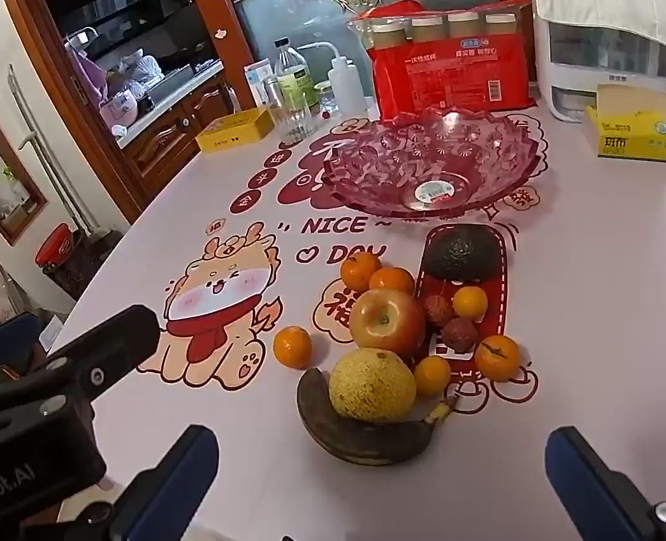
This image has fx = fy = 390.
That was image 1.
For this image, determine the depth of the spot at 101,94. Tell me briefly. About 138.3 centimetres from the camera.
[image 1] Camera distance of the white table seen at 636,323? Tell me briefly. About 29.0 centimetres from the camera.
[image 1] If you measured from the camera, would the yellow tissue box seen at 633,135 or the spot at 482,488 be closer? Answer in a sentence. Pretty sure it's the spot at 482,488.
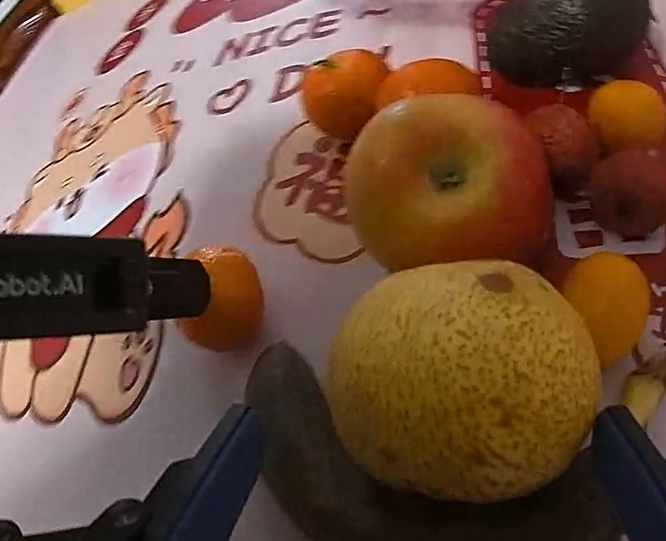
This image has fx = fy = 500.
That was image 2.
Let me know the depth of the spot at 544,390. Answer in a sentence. It's 8.8 centimetres away.
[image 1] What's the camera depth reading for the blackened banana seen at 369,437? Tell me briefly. 28.0 centimetres.
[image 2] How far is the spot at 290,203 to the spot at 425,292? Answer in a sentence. They're about 13.4 centimetres apart.
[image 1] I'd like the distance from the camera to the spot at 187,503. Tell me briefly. Approximately 8.8 centimetres.
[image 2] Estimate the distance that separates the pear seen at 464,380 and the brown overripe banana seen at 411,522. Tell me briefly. Just about 5.3 centimetres.
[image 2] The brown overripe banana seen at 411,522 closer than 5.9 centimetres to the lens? no
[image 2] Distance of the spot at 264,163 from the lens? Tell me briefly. 24.6 centimetres from the camera.
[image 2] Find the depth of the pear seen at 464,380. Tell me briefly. Somewhere near 9.0 centimetres.
